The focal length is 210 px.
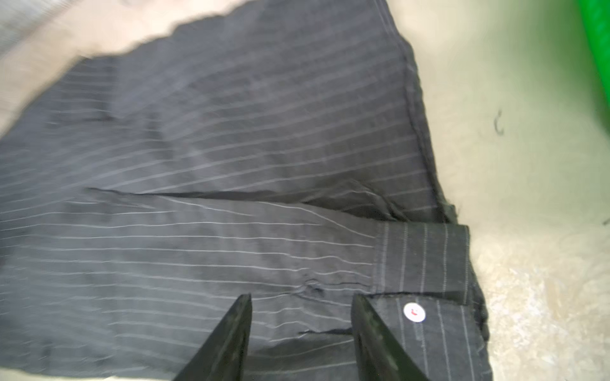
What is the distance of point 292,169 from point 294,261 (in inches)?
2.82

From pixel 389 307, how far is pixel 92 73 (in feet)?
1.317

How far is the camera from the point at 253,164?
198mm

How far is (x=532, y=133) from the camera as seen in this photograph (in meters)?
0.140

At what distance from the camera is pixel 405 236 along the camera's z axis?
0.470 feet

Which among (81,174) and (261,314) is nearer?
(261,314)

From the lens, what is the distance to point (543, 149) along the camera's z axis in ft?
0.451

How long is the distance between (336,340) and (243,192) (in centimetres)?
13.6

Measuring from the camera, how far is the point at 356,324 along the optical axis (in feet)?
0.288

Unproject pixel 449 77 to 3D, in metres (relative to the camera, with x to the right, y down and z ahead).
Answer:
(0.108, -0.076, 0.156)

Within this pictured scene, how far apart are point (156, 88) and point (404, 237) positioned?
0.948 feet

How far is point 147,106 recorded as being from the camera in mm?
243

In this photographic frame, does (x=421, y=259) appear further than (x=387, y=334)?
Yes

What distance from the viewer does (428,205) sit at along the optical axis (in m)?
0.155

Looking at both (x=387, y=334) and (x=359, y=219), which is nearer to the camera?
(x=387, y=334)

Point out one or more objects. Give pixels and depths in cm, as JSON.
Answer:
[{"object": "sleeve", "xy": [231, 251], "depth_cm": 18.6}]

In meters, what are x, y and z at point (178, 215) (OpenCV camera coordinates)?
(-0.119, 0.025, 0.206)

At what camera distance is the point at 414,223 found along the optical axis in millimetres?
147
